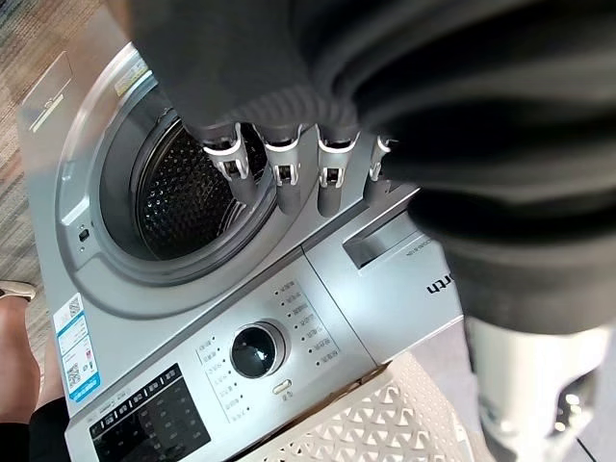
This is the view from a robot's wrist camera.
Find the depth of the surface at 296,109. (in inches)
About 3.1 in.
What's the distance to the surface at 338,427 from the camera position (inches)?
About 9.9 in.
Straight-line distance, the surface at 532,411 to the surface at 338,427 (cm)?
About 21.8 cm.
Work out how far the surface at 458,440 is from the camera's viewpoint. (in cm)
About 25.6 cm.
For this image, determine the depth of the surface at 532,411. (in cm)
About 6.7 cm.
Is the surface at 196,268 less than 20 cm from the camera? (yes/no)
No.
